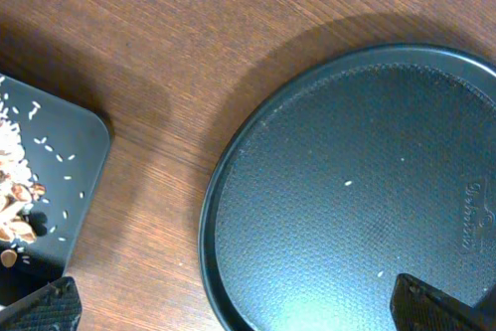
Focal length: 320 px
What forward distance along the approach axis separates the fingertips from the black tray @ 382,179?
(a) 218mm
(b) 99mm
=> a
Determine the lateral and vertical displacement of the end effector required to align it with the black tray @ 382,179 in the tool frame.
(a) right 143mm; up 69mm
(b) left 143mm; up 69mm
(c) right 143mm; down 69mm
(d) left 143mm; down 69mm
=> c
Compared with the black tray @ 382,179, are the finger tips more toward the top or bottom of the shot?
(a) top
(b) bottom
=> b
